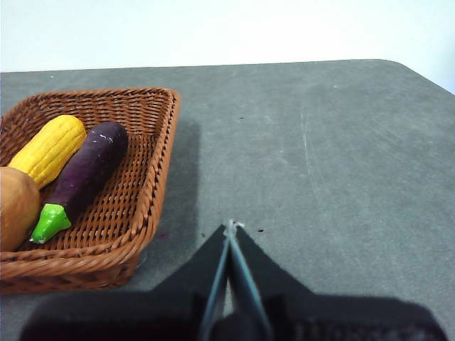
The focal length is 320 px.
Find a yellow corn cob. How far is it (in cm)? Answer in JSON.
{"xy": [50, 149], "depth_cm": 32.3}
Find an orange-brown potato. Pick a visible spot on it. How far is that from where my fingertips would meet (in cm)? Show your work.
Where the fingertips would meet: pixel (232, 231), depth ≈ 13.4 cm
Orange-brown potato: pixel (13, 206), depth ≈ 23.6 cm
Ahead = object depth - fingertip depth = 23.6 - 13.4 = 10.2 cm
Right of the fingertips ≈ -16.1 cm
Down from the fingertips ≈ 0.1 cm
Distance = √(ahead² + right² + down²) = √(10.2² + (-16.1)² + 0.1²) = 19.1 cm
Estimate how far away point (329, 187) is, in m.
0.347
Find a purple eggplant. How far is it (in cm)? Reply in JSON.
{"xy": [86, 174], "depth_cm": 29.7}
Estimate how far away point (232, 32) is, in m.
0.677
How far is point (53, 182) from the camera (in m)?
0.325
